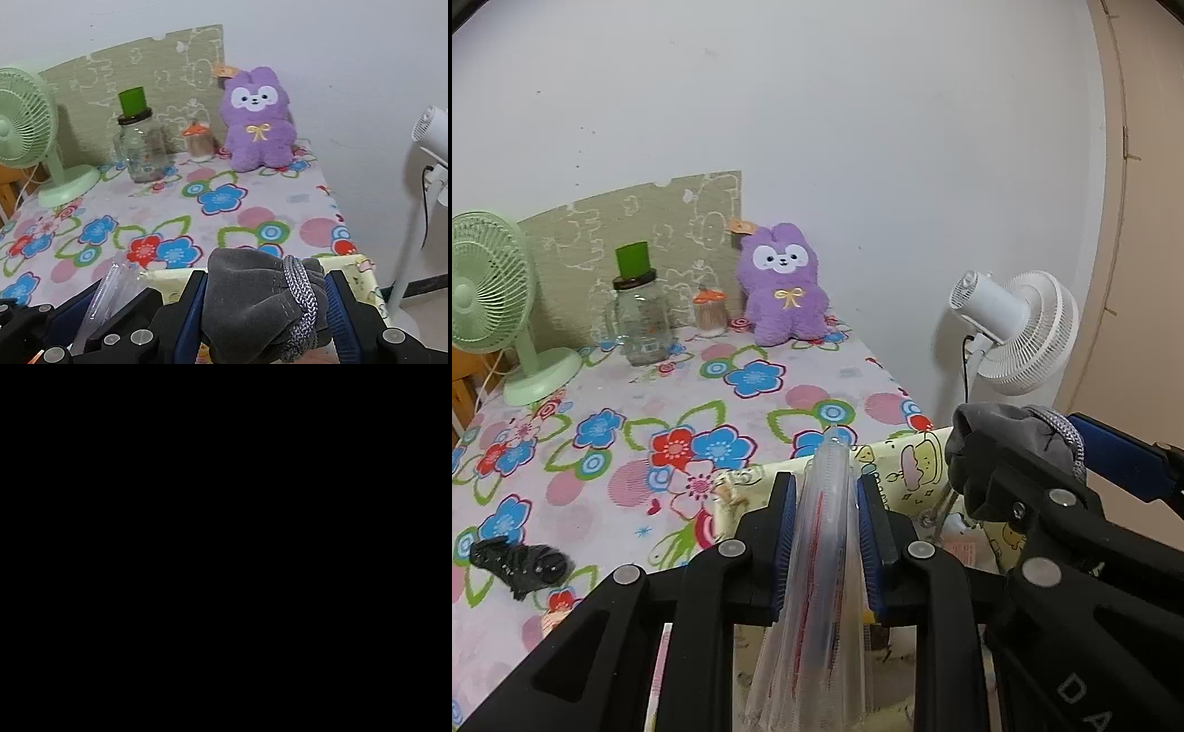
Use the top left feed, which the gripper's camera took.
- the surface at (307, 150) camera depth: 61.4cm.
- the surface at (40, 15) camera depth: 56.9cm.
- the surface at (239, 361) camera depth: 9.7cm.
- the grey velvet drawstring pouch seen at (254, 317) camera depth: 9.8cm.
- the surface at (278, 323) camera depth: 9.7cm.
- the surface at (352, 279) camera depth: 21.0cm.
